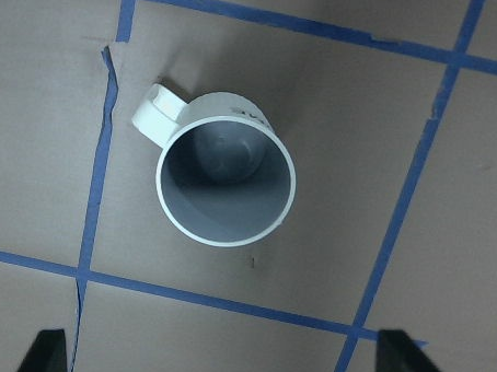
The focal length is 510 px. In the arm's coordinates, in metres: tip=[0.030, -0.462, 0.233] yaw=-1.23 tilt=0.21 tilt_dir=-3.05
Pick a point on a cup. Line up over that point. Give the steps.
Cup: pixel (224, 171)
Going straight down, the gripper lands at: (210, 138)
Gap right in the image ≈ 0.011 m
Gap up in the image ≈ -0.027 m
Image right, in the arm's axes = (cos(yaw), sin(yaw)) = (cos(-1.23), sin(-1.23)) = (0.334, -0.942)
Image up, in the arm's axes = (-sin(yaw), cos(yaw)) = (0.942, 0.334)
Move = gap right × image right + gap up × image up = 0.011 × (0.334, -0.942) + (-0.027) × (0.942, 0.334) = (-0.022, -0.019) m
Goal = tip + move = (0.030, -0.462) + (-0.022, -0.019) = (0.008, -0.481) m
Distance to move = √((-0.022)² + (-0.019)²) = 0.029 m
Lined up to begin with (within 0.02 m)? 0.029 ≥ 0.02, so no
